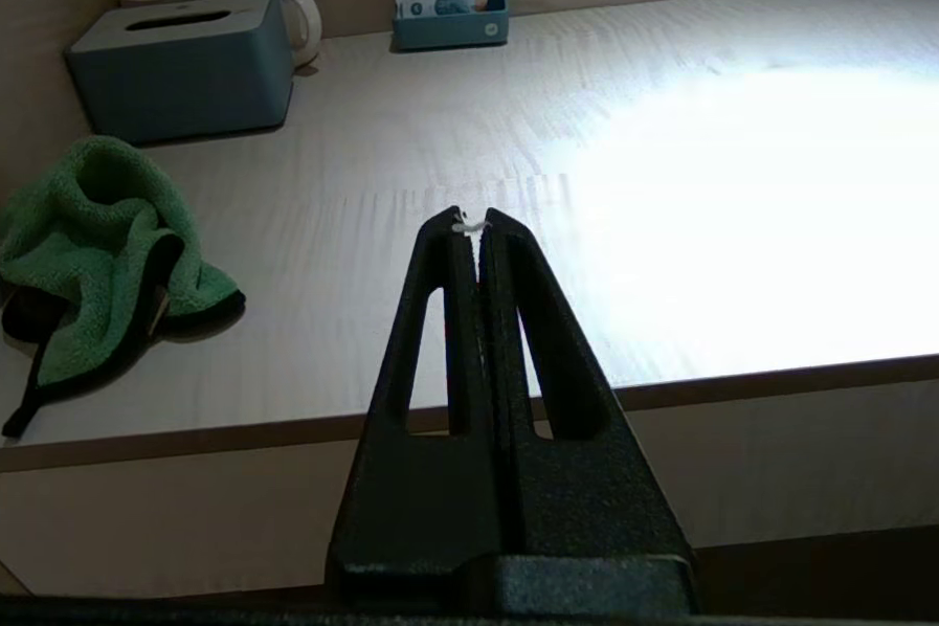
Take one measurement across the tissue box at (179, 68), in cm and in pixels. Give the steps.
True span ≈ 11.9 cm
Edge pixels: (171, 3), (189, 135)
Span in the image = sqrt((189 - 171)^2 + (135 - 3)^2) = 133 px
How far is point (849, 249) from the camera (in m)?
0.396
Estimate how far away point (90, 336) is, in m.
0.364
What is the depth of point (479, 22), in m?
0.671
